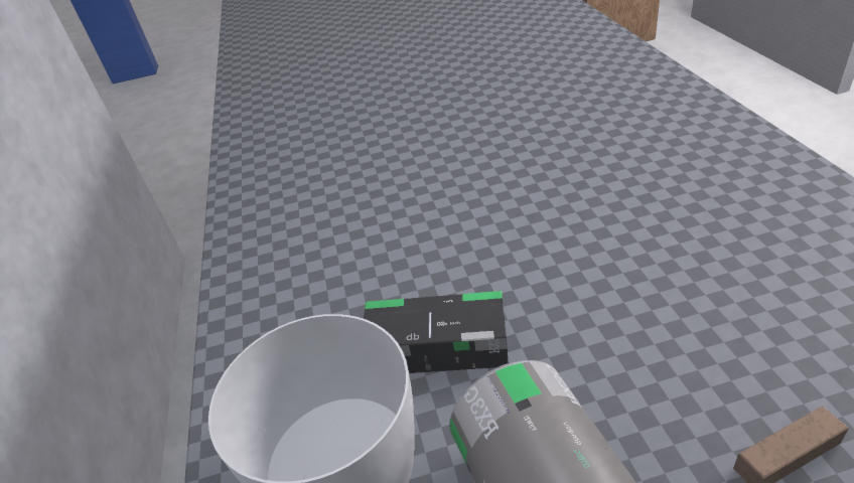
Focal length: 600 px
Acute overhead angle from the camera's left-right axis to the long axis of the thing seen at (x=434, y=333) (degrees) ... 1
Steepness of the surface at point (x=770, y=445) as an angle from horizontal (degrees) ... 0
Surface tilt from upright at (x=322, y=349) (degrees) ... 5
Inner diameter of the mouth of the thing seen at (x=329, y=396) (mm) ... 111
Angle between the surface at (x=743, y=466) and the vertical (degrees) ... 1
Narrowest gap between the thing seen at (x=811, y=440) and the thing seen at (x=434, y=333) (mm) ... 150
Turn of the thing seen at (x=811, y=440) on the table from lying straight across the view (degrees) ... 24
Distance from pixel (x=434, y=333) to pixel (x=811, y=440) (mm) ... 233
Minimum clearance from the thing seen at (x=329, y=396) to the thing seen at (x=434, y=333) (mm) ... 16
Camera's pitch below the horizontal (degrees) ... 39
